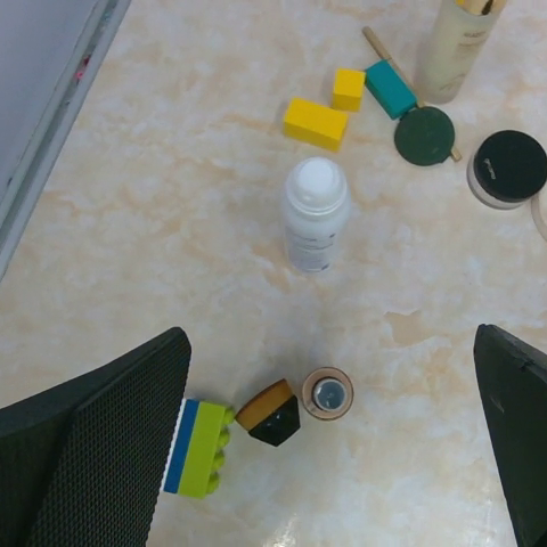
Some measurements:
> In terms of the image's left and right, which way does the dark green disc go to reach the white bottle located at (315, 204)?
left
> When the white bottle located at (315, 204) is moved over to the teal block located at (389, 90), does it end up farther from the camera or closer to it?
farther
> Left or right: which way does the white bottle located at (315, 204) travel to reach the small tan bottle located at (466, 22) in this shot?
right
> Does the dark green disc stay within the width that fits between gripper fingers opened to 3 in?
Yes
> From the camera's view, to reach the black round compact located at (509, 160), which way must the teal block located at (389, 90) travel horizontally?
right
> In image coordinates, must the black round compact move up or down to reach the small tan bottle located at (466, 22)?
up
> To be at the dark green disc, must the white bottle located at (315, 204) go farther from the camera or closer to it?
farther
